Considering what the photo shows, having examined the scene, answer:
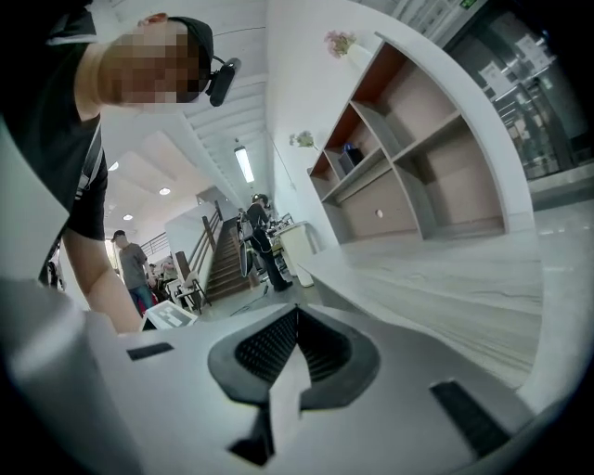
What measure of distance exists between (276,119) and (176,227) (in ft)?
10.614

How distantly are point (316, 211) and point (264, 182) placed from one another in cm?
293.3

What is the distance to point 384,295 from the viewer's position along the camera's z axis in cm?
21.8

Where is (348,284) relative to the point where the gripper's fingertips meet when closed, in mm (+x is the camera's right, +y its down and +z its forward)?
(137, 63, 224)

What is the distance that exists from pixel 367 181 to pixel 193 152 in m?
2.591

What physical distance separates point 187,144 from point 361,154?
2.415 metres

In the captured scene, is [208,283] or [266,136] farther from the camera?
[208,283]

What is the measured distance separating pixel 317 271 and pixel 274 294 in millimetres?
1399

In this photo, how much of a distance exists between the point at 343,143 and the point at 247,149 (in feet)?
8.150

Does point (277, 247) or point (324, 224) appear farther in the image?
point (277, 247)

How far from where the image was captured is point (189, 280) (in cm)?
219.6

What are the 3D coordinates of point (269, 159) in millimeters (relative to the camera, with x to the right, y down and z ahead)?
(-576, -1669, 2693)

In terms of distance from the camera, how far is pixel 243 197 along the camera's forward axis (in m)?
4.237

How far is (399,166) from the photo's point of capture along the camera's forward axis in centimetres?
34.1

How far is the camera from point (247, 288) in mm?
2651

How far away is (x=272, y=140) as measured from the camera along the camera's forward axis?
1995 mm

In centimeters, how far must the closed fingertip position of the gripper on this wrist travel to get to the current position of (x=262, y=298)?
191.0

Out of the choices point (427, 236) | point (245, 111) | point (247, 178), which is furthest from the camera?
point (247, 178)

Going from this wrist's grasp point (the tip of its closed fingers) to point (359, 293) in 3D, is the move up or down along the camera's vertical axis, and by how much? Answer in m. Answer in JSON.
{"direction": "down", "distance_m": 0.063}

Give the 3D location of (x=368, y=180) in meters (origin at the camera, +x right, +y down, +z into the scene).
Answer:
(0.337, -0.274, 0.595)

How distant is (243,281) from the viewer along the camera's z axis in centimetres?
279.5

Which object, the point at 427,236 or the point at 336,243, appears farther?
the point at 336,243

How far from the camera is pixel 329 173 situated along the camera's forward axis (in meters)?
0.863

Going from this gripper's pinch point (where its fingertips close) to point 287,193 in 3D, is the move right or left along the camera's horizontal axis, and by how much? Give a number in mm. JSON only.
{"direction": "left", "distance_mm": 167}

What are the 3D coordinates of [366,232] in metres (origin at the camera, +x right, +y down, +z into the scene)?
(0.417, -0.034, 0.791)

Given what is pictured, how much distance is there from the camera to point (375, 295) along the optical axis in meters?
0.232

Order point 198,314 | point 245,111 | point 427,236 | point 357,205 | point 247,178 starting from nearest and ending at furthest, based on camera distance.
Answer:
point 427,236 → point 357,205 → point 245,111 → point 198,314 → point 247,178
